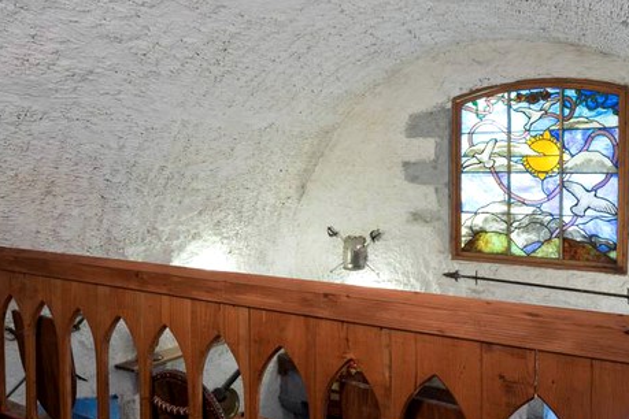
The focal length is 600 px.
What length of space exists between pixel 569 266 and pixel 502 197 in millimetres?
557

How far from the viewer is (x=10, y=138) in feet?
8.26

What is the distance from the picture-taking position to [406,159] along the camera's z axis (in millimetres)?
3859

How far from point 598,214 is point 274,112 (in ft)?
6.26

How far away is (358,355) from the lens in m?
1.06

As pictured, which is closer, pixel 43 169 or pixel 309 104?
pixel 43 169

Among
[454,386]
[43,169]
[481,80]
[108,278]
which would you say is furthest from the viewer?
[481,80]

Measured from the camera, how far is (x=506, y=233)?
355 centimetres

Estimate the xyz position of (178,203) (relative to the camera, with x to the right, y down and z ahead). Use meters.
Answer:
(-0.77, -0.04, 3.51)

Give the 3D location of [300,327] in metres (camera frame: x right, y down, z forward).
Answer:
(-0.02, 0.22, 1.14)

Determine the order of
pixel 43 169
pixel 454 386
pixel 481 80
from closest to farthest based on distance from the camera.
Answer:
pixel 454 386 → pixel 43 169 → pixel 481 80

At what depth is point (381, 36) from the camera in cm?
307

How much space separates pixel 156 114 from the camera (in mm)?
2844

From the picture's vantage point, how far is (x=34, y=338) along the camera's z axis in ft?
5.38

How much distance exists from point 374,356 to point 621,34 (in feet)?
6.35

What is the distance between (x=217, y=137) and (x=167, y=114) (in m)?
0.44

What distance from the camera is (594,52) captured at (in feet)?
10.1

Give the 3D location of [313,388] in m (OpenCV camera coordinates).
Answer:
(0.00, 0.33, 1.11)

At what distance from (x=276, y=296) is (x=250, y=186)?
2.76 meters

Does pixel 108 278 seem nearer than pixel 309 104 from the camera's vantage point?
Yes

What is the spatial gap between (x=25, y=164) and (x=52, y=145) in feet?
0.46

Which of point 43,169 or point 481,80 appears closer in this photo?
point 43,169

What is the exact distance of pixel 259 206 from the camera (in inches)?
160
